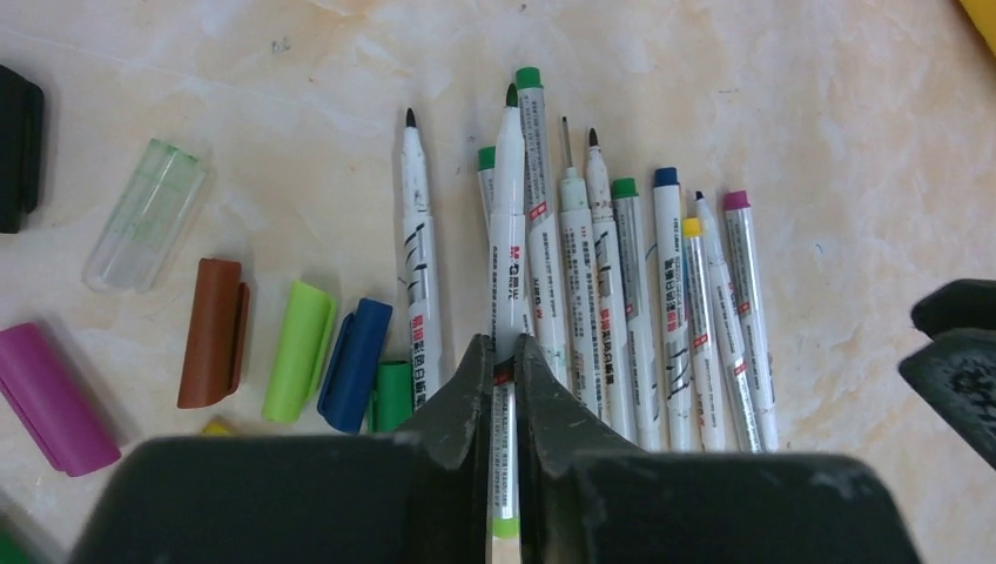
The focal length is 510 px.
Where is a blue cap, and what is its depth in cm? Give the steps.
Position in the image: (343, 398)
Edge pixels: (331, 357), (376, 371)
Span in pixels = √((376 - 331)² + (371 - 357)²) = 47 px
Real span ≈ 1.5 cm
Distance = focal length × real span / span in pixels = 510 × 1.5 / 47 = 16.3 cm
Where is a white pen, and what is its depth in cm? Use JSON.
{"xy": [419, 241], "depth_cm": 16.5}
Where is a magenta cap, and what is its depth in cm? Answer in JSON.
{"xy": [71, 435], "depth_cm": 12.8}
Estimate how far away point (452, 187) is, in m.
0.177
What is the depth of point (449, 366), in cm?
17.9
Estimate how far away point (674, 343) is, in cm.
20.9
